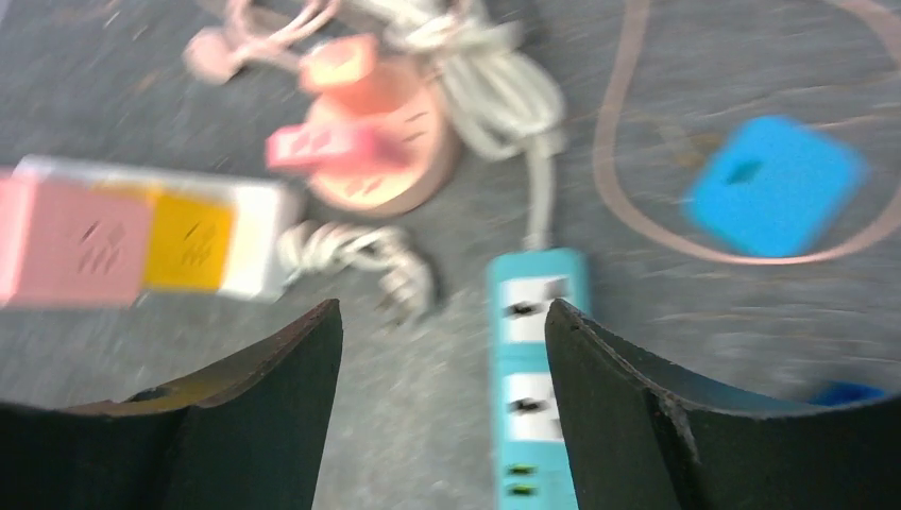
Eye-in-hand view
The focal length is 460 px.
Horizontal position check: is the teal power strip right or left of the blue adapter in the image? left
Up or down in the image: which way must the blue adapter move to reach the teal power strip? down
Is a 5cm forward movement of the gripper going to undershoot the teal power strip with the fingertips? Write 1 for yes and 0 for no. 0
